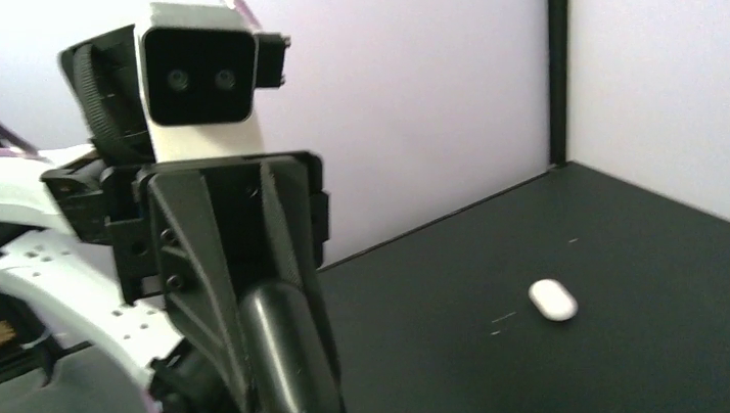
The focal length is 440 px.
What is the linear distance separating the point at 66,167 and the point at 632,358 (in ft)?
1.896

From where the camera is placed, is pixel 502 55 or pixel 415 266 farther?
pixel 502 55

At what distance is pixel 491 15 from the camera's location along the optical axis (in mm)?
779

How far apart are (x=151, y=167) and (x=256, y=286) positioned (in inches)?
2.92

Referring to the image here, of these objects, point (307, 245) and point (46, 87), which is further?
point (46, 87)

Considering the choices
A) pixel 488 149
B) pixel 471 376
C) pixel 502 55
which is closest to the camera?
pixel 471 376

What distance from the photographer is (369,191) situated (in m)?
0.809

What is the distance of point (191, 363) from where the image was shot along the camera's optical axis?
416mm

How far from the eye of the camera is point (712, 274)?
1.888 ft

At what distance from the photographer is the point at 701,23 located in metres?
0.613

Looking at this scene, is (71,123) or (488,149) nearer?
(71,123)

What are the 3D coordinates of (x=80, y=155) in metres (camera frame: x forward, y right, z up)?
(0.317, -0.208, 0.037)

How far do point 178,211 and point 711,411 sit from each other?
0.523 metres

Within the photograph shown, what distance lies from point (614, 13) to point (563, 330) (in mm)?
524

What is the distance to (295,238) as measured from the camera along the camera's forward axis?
0.172 m

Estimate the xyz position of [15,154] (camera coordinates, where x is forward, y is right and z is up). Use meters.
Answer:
(0.352, -0.284, 0.042)

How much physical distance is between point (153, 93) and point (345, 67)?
0.569 metres

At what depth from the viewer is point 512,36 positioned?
81.3 centimetres

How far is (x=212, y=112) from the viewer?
0.183 m

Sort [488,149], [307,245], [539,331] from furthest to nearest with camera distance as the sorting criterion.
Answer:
[488,149] > [539,331] > [307,245]

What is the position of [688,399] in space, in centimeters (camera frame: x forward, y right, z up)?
(44.3, 32.5, -19.4)

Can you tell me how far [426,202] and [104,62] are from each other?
0.692 meters

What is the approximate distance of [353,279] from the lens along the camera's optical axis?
726 mm
